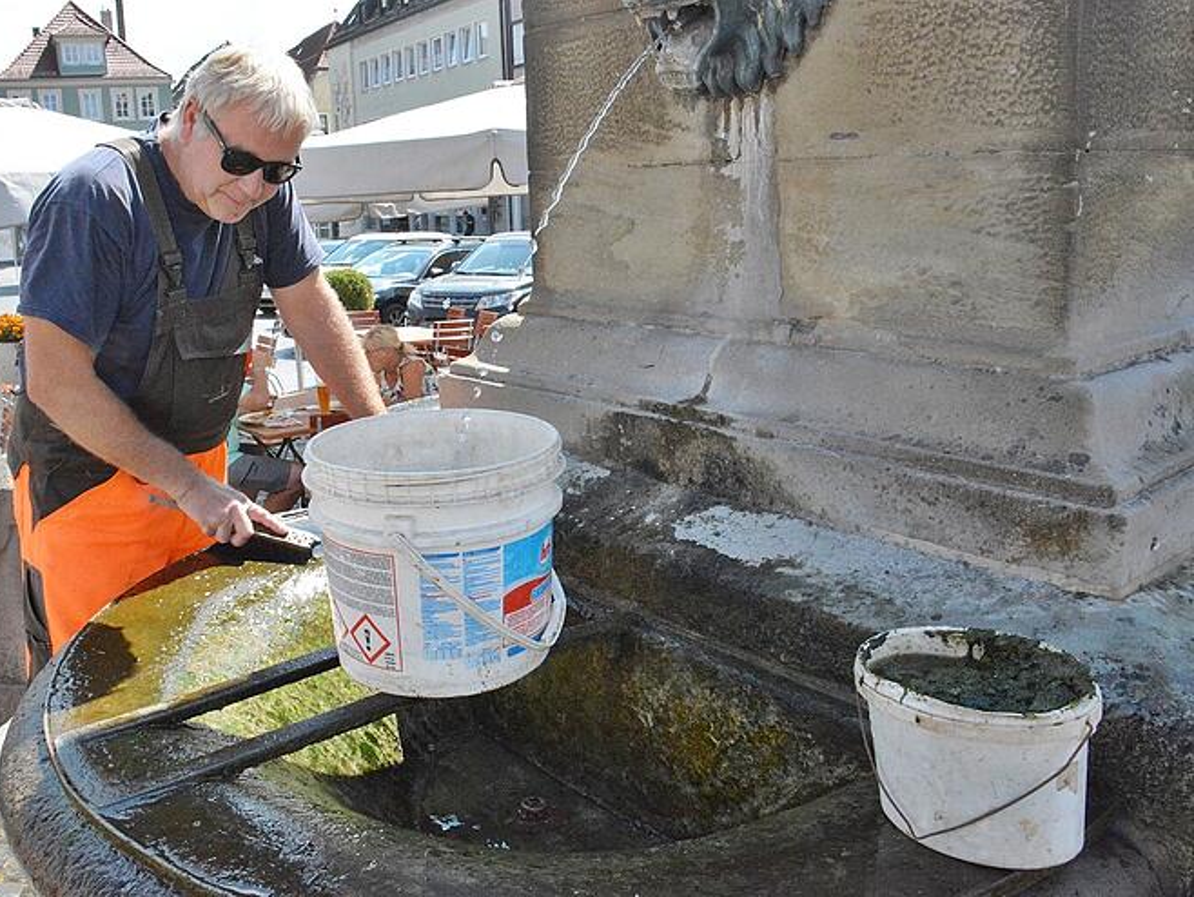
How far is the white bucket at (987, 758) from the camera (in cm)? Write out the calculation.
Edges: (859, 719), (1101, 719)
Physical span ~ 27.3 cm
Apparent span = 1101 - 859 = 242 px
Focal length ~ 1220 px
Depth = focal length * physical span / apparent span = 1220 * 27.3 / 242 = 137.6 cm
